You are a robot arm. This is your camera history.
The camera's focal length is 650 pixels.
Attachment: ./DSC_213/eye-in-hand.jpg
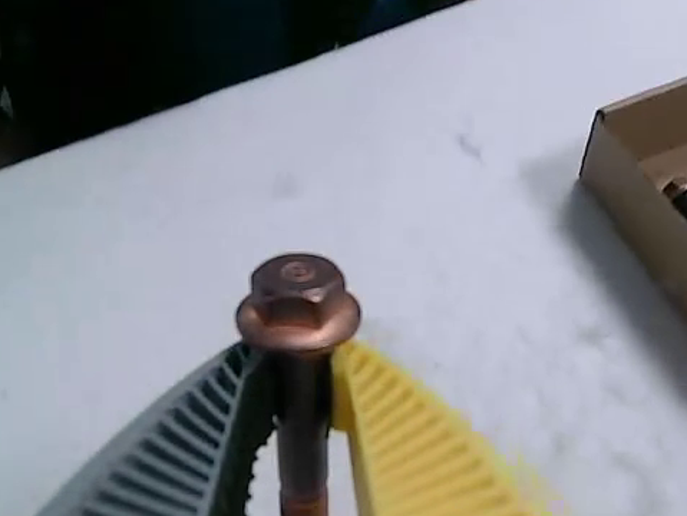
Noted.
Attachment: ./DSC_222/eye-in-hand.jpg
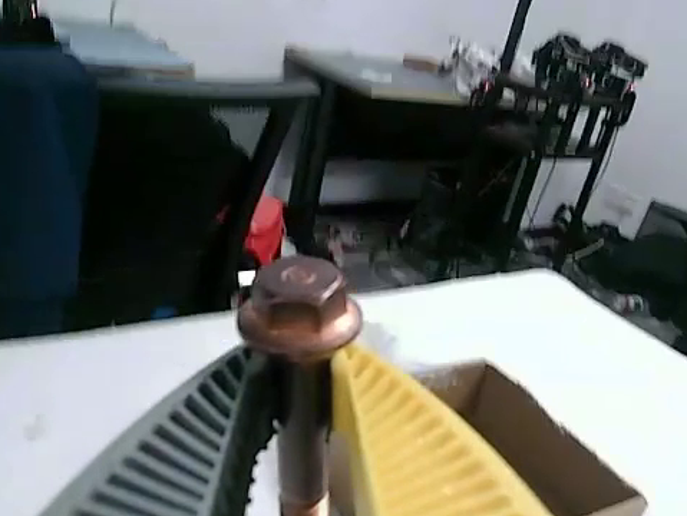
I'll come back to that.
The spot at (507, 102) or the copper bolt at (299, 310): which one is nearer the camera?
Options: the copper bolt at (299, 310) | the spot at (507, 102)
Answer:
the copper bolt at (299, 310)
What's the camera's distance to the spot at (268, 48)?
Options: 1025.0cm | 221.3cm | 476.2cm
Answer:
221.3cm
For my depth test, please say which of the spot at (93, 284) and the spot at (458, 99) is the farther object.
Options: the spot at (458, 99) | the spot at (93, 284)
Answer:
the spot at (458, 99)
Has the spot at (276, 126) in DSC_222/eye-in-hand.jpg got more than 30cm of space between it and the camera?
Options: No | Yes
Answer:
Yes
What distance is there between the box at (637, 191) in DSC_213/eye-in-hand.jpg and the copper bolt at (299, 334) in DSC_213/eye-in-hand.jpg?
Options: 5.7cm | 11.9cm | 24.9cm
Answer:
24.9cm
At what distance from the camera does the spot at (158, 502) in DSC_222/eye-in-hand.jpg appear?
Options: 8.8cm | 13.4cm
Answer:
8.8cm
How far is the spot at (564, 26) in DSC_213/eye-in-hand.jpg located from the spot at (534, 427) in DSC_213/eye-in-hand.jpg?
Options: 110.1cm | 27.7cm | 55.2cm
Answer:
27.7cm
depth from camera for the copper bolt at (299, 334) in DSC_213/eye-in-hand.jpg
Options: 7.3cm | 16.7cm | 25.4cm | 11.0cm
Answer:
11.0cm
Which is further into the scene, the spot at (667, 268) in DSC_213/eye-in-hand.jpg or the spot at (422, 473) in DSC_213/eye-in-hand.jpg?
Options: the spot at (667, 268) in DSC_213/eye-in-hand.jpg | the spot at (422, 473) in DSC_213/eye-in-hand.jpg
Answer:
the spot at (667, 268) in DSC_213/eye-in-hand.jpg
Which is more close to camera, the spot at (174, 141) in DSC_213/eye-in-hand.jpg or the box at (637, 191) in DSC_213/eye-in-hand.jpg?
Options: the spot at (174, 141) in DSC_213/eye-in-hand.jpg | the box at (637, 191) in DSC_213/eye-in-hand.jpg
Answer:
the box at (637, 191) in DSC_213/eye-in-hand.jpg
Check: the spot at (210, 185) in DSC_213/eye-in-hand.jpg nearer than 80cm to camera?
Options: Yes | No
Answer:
Yes
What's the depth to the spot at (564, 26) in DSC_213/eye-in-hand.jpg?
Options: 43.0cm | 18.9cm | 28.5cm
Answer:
43.0cm
